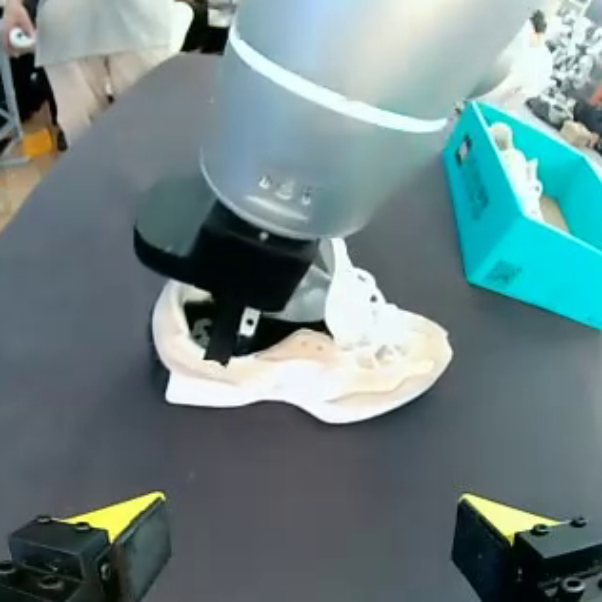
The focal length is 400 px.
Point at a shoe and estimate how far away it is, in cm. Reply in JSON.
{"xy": [347, 368], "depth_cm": 34.0}
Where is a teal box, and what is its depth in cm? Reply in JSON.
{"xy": [587, 273], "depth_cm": 46.1}
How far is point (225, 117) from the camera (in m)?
0.136
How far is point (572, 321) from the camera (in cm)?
55.4
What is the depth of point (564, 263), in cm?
45.7
